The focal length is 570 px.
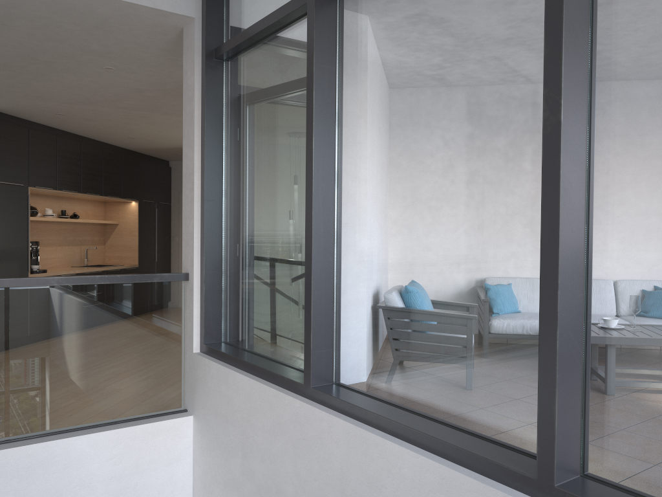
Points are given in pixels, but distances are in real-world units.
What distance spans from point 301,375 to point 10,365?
164 centimetres

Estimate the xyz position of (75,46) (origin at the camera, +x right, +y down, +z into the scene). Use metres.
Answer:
(-1.85, -1.46, 4.15)

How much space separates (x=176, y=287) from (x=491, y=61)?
2.47m

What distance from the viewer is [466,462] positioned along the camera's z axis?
1.85 meters

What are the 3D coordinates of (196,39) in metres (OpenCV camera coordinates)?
(-0.84, -1.31, 3.59)

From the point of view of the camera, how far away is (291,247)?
9.74 feet

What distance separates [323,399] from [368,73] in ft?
4.67

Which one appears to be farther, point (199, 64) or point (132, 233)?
point (132, 233)

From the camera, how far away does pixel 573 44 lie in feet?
5.21

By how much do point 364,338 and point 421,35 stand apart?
1.25 metres

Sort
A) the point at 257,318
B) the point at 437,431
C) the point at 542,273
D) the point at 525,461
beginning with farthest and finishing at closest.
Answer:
the point at 257,318, the point at 437,431, the point at 525,461, the point at 542,273

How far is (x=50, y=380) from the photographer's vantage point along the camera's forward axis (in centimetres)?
325

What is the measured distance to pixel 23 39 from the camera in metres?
4.02

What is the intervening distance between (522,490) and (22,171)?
675 centimetres

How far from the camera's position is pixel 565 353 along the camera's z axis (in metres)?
1.60

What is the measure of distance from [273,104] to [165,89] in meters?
2.65

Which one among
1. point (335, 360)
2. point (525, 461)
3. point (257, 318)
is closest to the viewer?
point (525, 461)

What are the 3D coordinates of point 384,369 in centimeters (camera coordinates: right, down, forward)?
(22, 50, 237)

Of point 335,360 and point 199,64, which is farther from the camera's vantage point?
point 199,64

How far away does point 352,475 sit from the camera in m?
2.28

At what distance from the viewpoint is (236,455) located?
3127mm

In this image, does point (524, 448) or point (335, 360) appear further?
point (335, 360)

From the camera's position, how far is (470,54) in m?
1.99
